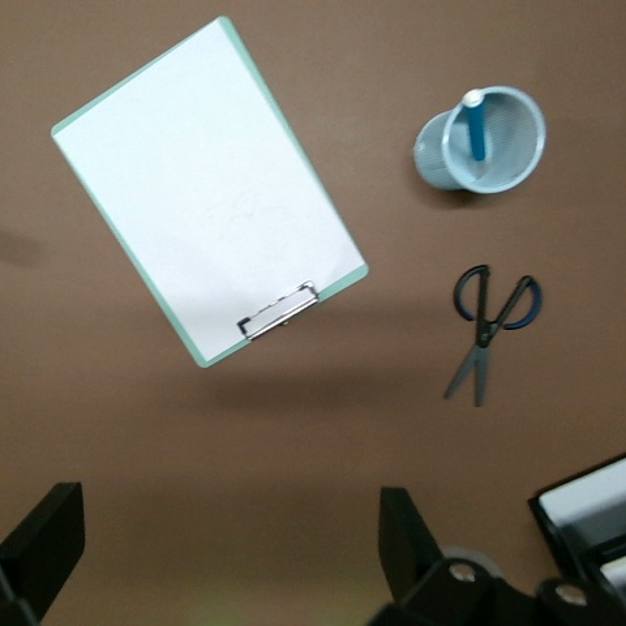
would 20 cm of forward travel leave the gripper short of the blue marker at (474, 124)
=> Yep
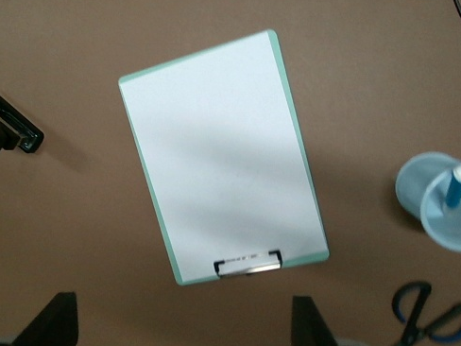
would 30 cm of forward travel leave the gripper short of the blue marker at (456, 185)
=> Nope
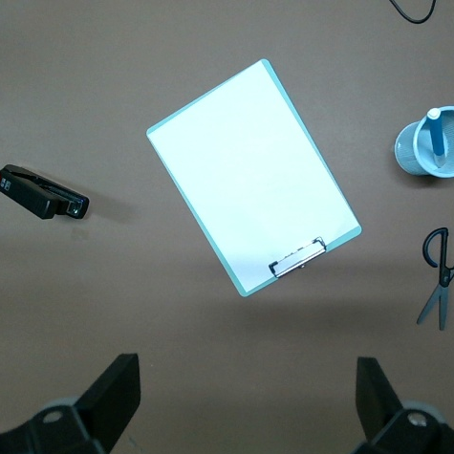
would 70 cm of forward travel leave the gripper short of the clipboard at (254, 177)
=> Nope
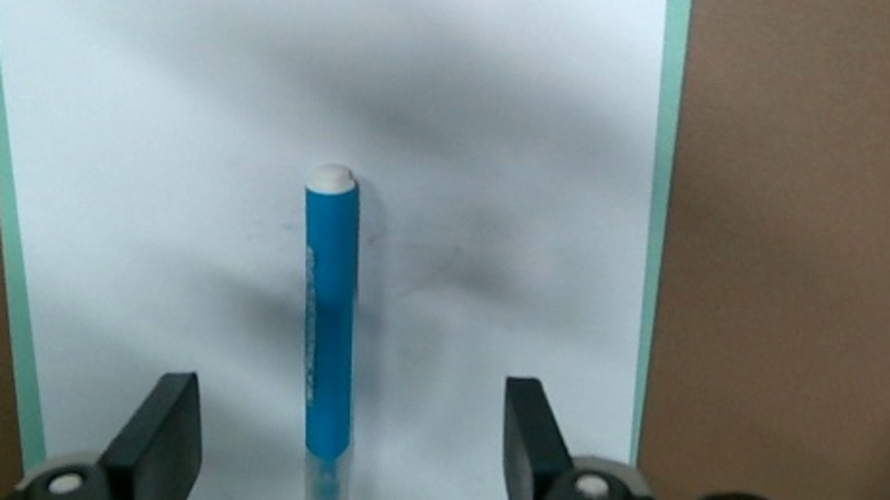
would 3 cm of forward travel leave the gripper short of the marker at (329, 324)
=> Yep
